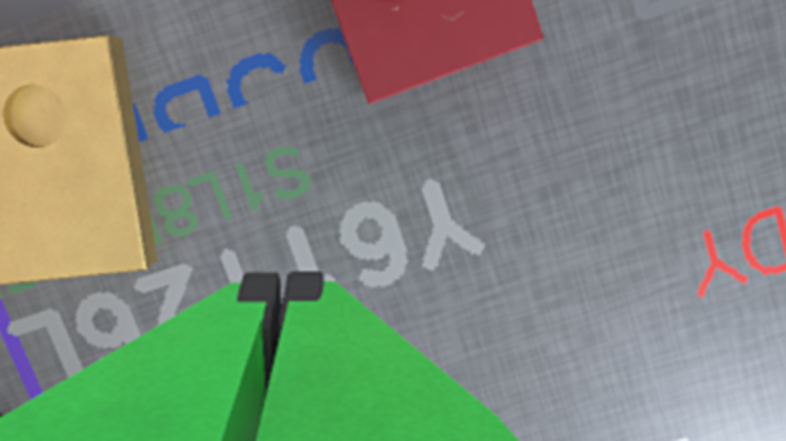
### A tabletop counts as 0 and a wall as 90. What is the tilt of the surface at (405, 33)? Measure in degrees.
0°.

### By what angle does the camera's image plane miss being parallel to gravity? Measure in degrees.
79°.

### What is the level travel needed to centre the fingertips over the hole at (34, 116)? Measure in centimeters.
8 centimeters.

